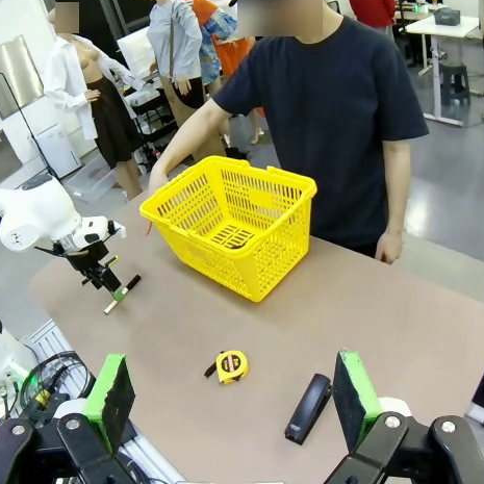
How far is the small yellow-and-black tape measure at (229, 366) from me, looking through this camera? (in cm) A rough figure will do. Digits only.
68
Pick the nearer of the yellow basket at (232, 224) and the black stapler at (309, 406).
black stapler
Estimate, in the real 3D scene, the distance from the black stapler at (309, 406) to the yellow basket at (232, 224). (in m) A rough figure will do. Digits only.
0.58
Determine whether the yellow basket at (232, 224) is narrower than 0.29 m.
No.
